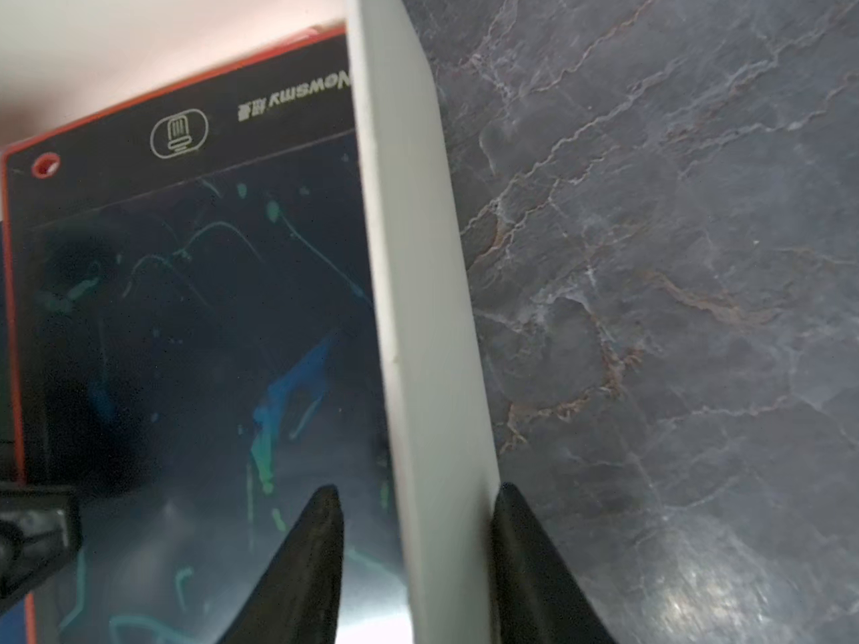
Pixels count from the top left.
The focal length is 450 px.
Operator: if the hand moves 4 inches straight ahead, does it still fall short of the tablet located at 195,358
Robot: No
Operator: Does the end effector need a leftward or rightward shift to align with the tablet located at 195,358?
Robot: Left
